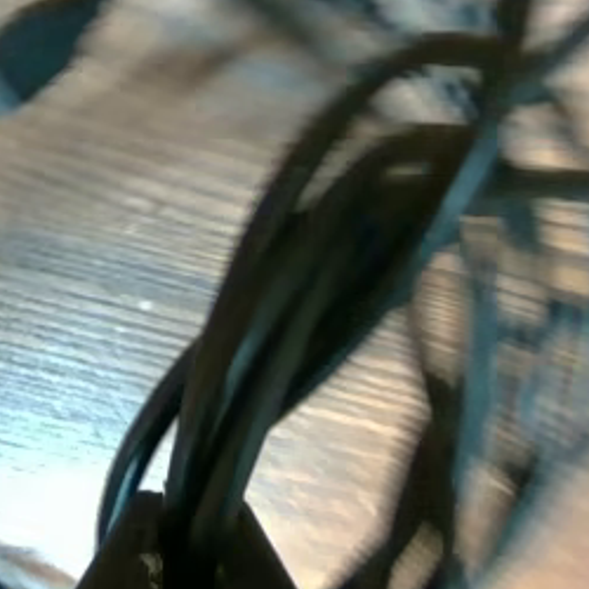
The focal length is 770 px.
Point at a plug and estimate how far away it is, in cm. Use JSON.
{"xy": [31, 48], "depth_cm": 19.3}
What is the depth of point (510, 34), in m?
0.200
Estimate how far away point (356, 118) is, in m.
0.204
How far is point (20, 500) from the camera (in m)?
0.235
